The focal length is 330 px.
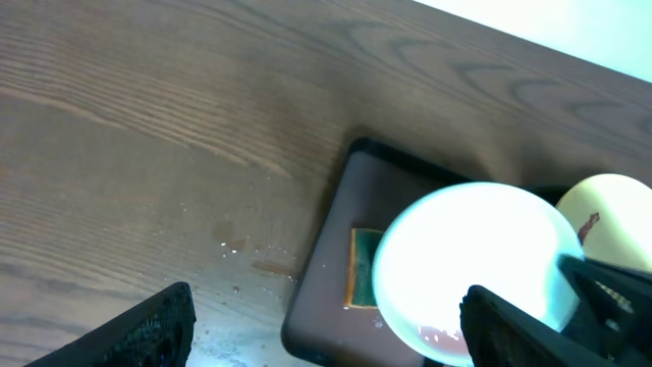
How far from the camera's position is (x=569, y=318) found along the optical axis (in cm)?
29.8

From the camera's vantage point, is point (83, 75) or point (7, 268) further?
point (83, 75)

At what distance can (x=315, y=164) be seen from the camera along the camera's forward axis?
44.9 centimetres

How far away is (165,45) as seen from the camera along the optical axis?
46.0 centimetres

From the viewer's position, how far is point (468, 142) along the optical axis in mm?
493

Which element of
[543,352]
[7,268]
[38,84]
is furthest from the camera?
[38,84]

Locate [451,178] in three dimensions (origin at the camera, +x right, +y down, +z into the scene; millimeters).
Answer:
(170, -7, 456)

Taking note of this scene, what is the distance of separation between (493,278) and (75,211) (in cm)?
46.9

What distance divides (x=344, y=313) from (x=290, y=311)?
6.6cm

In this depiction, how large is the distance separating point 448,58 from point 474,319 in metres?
0.520

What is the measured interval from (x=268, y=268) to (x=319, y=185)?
125mm

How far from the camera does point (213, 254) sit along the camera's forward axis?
40.1 centimetres

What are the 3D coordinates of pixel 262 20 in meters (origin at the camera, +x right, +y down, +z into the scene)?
(-0.099, -0.243, 0.492)

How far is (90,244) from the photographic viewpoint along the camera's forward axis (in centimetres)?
38.4

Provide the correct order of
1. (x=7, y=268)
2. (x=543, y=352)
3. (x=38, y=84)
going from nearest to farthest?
(x=543, y=352)
(x=7, y=268)
(x=38, y=84)

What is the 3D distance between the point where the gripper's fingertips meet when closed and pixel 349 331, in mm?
337

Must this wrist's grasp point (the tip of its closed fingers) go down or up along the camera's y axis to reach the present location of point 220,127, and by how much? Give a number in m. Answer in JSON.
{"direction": "up", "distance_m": 0.108}

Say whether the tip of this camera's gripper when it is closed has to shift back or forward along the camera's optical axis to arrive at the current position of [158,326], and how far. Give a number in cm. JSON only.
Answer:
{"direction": "back", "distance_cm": 1.9}

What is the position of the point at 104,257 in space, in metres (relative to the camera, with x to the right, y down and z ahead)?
(-0.262, 0.086, 0.383)

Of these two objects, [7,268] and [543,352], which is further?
[7,268]

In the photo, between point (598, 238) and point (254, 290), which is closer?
point (254, 290)

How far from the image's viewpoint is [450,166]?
0.478m

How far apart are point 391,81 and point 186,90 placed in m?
0.294

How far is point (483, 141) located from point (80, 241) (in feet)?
1.809

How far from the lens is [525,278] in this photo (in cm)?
30.8

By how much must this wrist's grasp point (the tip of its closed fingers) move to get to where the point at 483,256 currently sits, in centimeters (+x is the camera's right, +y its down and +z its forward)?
(14.6, 3.4, 21.4)

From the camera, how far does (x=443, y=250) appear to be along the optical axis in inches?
11.96
